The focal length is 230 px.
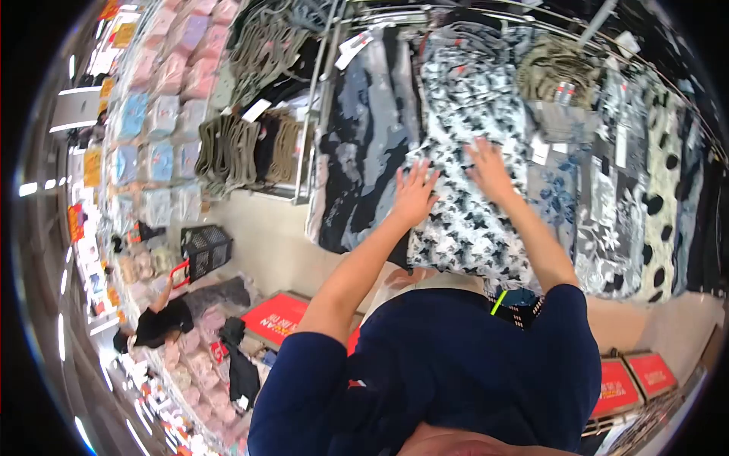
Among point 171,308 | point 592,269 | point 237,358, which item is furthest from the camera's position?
point 171,308

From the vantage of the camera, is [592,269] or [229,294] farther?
[229,294]

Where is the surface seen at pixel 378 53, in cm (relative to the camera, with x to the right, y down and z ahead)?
(0.1, -45.8, 48.2)

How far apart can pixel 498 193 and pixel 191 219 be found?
7.622 feet

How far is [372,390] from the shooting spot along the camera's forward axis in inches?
8.71

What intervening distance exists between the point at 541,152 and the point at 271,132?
79.9 cm

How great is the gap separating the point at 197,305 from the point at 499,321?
202.0 cm

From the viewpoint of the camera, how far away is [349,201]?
68.9cm

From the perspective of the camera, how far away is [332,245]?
0.67 metres

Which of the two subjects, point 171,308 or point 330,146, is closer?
point 330,146

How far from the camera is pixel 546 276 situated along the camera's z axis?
1.206ft

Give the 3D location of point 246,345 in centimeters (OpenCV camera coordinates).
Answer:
(-78.1, 68.8, 110.6)

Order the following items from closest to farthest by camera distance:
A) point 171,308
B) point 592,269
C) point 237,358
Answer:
point 592,269 → point 237,358 → point 171,308

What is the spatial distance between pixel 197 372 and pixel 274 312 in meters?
1.99

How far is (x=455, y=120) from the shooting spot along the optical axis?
55.2cm

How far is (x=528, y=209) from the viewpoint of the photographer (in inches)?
16.25

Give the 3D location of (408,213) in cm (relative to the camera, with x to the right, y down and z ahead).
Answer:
(6.9, -3.7, 52.5)

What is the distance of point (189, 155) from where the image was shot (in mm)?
1521

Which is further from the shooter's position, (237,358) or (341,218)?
(237,358)

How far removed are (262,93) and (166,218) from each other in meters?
1.76

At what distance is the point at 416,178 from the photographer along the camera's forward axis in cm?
55.8

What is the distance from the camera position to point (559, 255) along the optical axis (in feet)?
1.12

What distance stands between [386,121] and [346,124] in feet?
0.38
